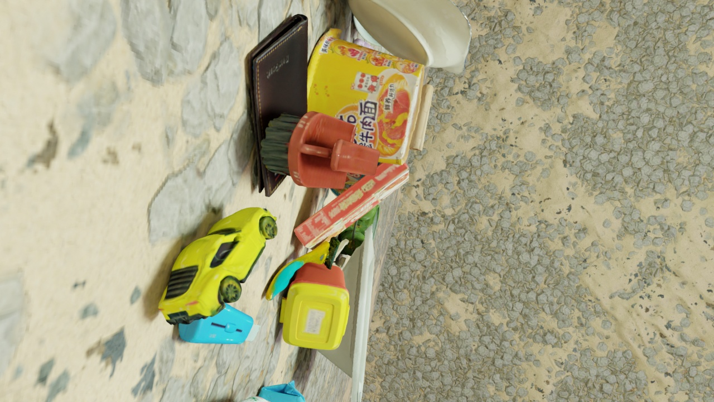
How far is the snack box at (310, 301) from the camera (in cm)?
64.0
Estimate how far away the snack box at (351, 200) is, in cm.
62.5
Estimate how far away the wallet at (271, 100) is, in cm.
42.2
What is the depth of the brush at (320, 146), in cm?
42.7
